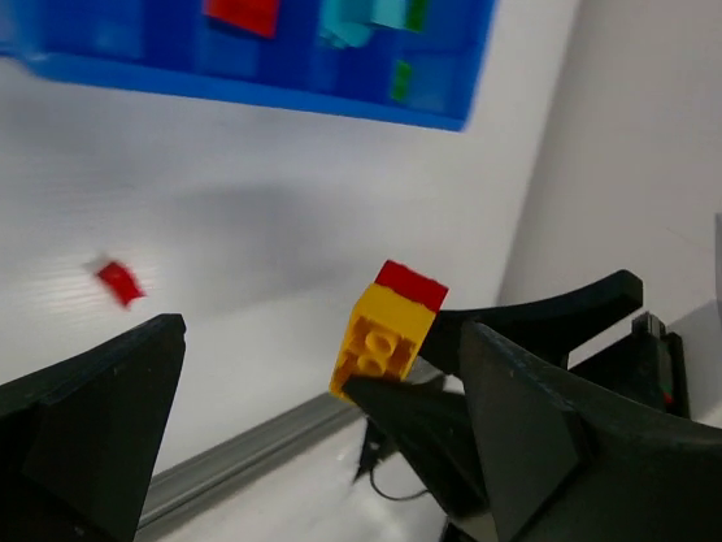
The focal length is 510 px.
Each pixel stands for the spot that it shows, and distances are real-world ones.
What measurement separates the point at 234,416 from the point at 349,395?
0.257 meters

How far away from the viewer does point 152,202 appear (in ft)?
1.059

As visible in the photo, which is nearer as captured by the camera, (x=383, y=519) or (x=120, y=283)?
(x=120, y=283)

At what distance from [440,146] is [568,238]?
0.370 meters

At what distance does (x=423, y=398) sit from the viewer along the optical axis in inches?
8.64

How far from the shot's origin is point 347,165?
46.3 centimetres

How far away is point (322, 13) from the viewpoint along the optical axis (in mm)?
302

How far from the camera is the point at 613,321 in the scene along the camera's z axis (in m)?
0.228

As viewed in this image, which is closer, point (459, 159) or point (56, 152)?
point (56, 152)

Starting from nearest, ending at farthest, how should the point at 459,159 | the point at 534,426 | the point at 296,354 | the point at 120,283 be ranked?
the point at 534,426, the point at 120,283, the point at 296,354, the point at 459,159

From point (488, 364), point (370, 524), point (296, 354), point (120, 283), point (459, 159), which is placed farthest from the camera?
point (370, 524)

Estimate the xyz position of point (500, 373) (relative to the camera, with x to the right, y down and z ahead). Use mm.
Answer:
(30, 22, 111)

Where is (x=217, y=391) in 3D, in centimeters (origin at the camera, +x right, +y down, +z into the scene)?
(-12.2, 10.3, 42.8)

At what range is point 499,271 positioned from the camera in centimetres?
86.4

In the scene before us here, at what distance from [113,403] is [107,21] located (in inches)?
9.40

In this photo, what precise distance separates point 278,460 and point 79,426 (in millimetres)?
481

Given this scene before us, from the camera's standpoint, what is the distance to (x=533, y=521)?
9.4 cm

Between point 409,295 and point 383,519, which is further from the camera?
point 383,519

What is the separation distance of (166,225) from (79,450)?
267mm

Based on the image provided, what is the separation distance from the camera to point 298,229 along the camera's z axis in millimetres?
439

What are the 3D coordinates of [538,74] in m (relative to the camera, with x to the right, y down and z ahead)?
(0.246, -0.273, 0.718)

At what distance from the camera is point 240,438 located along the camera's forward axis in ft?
1.565

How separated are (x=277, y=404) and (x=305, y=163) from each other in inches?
9.41
